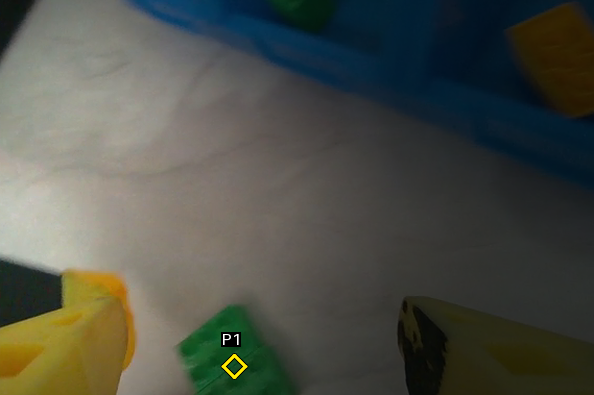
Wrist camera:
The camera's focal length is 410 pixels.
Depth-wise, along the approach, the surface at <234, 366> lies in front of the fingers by 96 mm.
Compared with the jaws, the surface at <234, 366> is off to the left.
